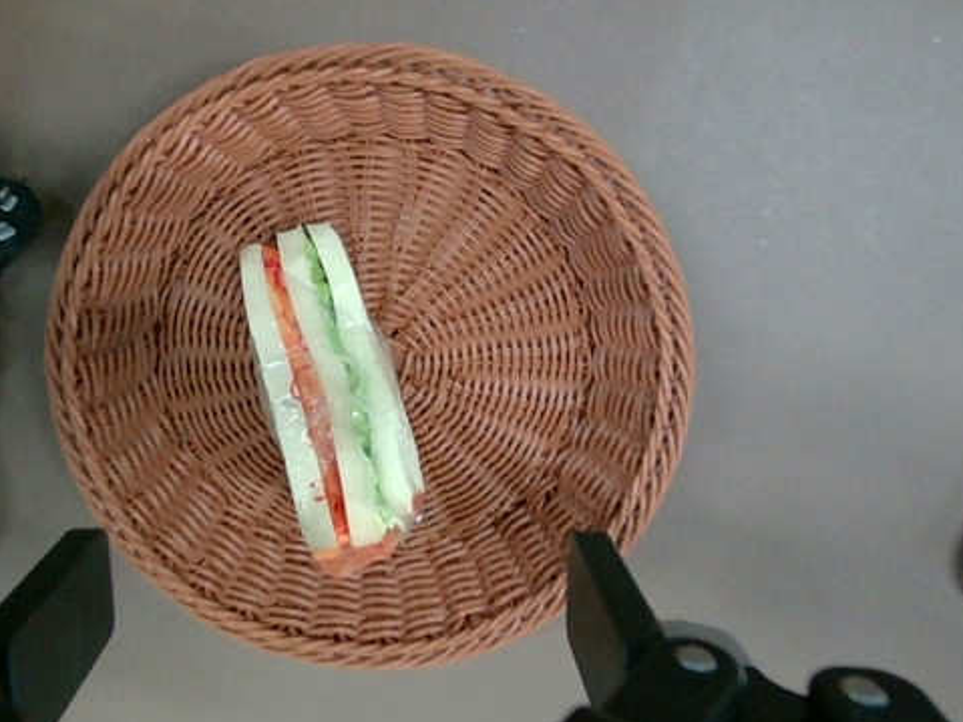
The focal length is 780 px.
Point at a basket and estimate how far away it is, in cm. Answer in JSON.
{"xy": [559, 186], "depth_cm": 34.9}
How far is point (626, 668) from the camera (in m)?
0.11
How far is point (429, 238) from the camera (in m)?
0.38
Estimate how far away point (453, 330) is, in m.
0.38
